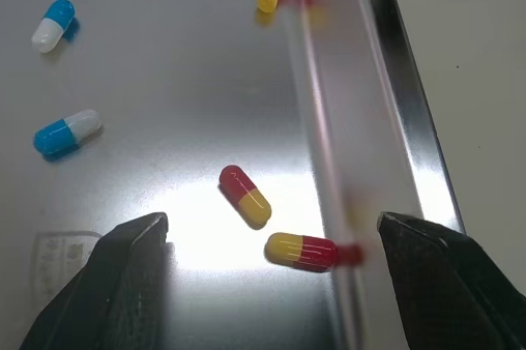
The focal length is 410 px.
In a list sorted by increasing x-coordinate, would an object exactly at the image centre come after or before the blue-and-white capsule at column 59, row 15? after
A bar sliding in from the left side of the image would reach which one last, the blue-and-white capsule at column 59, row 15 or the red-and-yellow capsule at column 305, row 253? the red-and-yellow capsule
